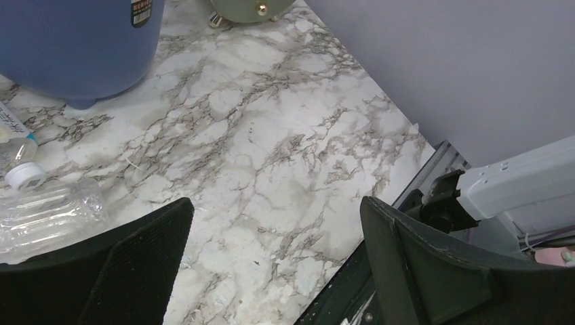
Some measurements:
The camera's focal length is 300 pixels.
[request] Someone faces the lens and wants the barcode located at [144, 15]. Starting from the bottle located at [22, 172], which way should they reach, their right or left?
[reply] left
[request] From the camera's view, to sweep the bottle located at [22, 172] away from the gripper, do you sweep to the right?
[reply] no
